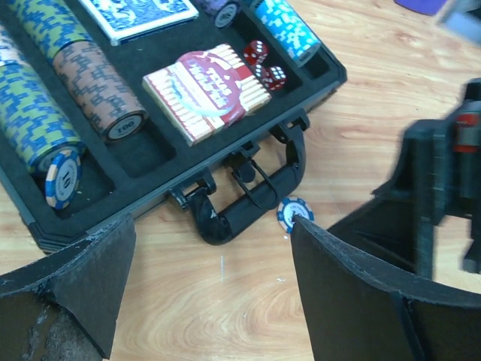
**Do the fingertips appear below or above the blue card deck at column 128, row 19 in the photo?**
Below

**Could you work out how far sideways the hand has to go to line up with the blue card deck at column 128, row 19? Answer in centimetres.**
7.2 cm left

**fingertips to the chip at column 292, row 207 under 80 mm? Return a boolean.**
False

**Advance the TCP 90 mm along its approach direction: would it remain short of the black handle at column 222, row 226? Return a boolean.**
False

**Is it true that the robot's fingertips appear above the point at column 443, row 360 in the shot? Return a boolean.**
True

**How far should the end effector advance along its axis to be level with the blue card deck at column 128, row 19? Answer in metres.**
0.197 m

